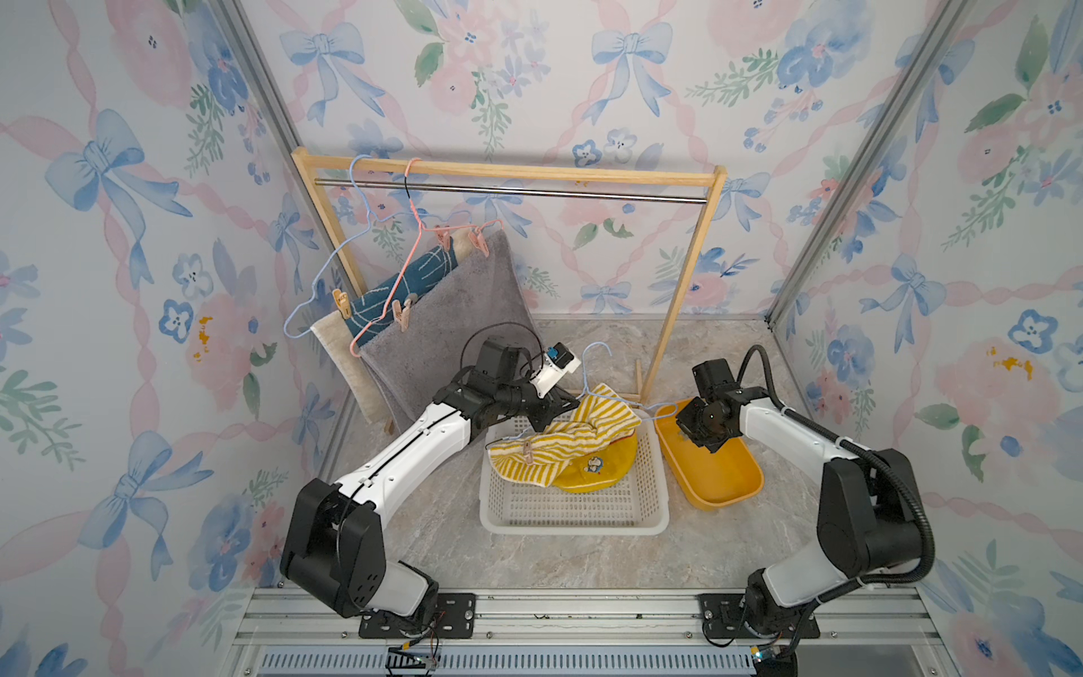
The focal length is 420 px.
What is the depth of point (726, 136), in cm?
88.4
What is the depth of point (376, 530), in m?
0.42
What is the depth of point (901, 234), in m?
0.83
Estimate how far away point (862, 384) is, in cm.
92.7
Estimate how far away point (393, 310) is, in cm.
68.0
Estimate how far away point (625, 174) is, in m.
0.58
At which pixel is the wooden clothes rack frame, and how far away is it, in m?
(305, 161), 0.603 m
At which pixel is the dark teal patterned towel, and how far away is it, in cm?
(370, 309), 73.1 cm
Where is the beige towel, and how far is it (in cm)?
(335, 334), 71.3 cm
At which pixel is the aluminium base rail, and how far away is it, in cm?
(570, 633), 74.8 cm
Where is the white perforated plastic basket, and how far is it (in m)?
(638, 503), 0.875 m
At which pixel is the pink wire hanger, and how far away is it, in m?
(384, 315), 0.655 m
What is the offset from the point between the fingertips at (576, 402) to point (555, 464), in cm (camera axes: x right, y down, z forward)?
-3.8, 13.4, 7.1
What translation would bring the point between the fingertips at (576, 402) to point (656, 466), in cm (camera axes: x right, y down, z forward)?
16.2, 13.3, 4.9
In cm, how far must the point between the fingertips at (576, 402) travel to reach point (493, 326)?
23.4
